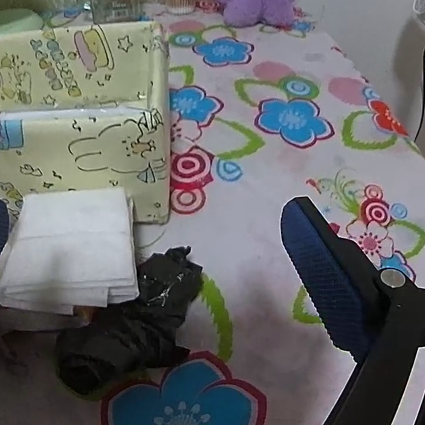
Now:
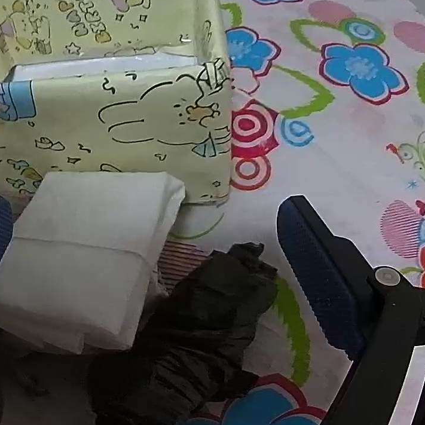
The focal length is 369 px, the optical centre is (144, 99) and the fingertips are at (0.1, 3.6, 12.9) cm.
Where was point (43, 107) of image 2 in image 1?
[28, 140]
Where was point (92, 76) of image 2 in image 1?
[65, 119]
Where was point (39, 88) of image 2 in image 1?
[26, 126]
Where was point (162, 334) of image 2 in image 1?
[115, 307]
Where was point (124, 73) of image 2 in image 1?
[88, 117]
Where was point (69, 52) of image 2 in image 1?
[45, 102]
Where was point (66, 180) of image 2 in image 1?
[47, 196]
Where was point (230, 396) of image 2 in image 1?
[167, 365]
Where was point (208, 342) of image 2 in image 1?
[148, 315]
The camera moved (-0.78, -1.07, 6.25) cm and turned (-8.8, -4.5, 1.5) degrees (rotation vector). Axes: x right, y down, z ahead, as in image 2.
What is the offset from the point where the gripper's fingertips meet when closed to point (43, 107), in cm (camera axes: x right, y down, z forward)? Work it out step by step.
In image 1: (28, 140)
Lens distortion: too large to triangulate
Depth: about 15.5 cm
Right of the camera: about -4.4 cm
Down from the camera: about 0.3 cm
From the fingertips = (right, down, depth) - fingertips = (-4.4, 0.3, 15.5) - (0.1, 3.6, 12.9) = (-4.5, -3.3, 2.6) cm
Between the fingers? no
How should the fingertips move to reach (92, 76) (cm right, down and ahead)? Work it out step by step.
In image 1: (65, 119)
Lens distortion: small
Corrected for the turn = (65, 119) rotated by (8.8, 4.5, -1.5) degrees = (95, 64)
Parallax in y = 64 - 76 = -12 px
Pixels from centre = 64 - 99 = -35 px
Depth = (focal length * move down - pixels from centre * move ahead) / parallax = (369 * (-1.07) - (-35) * 6.25) / (-12) = (-394.83 - (-218.75)) / (-12) = -176.08 / (-12) = 14.7 cm
Right of the camera = (x - centre x) * depth / focal length = (92 - 144) * 14.7 / 369 = -2.1 cm
Down from the camera = (y - centre y) * depth / focal length = (76 - 99) * 14.7 / 369 = -0.9 cm
From the fingertips = (right, down, depth) - fingertips = (-2.1, -0.9, 14.7) - (0.1, 3.6, 12.9) = (-2.2, -4.5, 1.8) cm
Between the fingers? no
